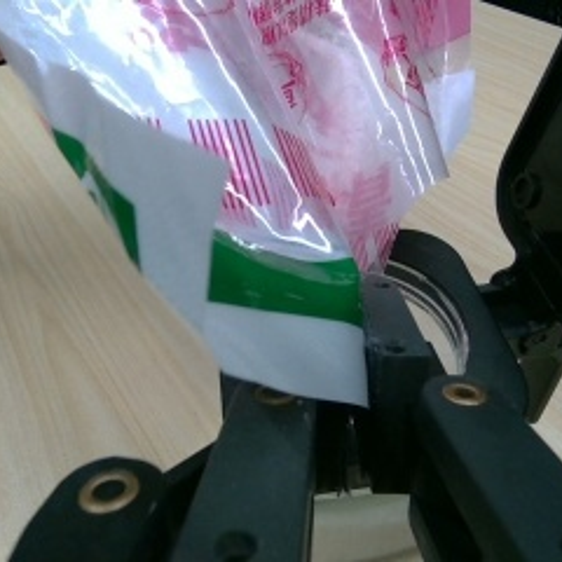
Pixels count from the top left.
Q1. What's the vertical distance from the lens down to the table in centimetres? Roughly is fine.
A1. 19

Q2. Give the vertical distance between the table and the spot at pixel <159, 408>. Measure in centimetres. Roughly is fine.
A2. 0

